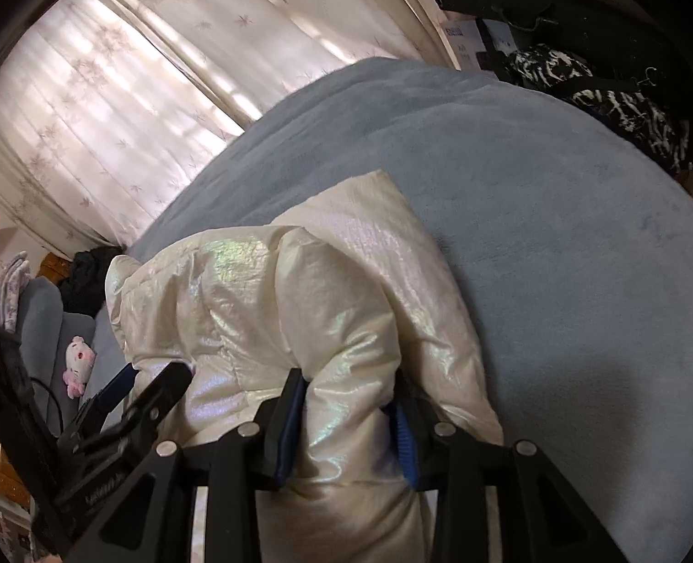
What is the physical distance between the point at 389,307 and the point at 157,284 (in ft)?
0.408

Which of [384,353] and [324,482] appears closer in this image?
[324,482]

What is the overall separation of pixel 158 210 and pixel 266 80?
79.9 centimetres

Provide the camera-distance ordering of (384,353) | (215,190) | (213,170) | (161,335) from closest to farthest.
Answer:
(384,353), (161,335), (215,190), (213,170)

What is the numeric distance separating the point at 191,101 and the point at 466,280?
122.4 cm

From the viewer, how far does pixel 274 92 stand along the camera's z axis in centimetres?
89.2

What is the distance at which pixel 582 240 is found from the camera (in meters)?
0.122

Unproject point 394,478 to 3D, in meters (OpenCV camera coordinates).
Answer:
(0.016, 0.063, 0.073)

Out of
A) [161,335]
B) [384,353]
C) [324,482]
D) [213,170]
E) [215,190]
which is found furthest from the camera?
[213,170]

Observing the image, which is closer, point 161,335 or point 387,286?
point 387,286

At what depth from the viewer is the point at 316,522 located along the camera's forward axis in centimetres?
6.1

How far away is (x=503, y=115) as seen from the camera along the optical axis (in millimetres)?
226

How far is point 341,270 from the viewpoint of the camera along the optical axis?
0.098 metres

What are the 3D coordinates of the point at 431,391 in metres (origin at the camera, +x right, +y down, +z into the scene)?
(0.032, 0.041, 0.096)

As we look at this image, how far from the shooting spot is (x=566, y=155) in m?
0.159

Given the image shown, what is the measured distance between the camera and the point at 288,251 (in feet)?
0.328

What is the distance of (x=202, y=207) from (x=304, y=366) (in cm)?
61.9

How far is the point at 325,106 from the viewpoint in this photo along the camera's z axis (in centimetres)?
52.3

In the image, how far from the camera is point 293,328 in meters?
0.099

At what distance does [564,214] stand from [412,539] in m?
0.191

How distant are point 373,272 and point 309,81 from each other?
3.573 feet

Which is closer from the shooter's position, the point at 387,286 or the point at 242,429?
the point at 242,429

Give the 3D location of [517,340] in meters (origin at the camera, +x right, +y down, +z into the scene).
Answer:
(0.085, 0.028, 0.120)
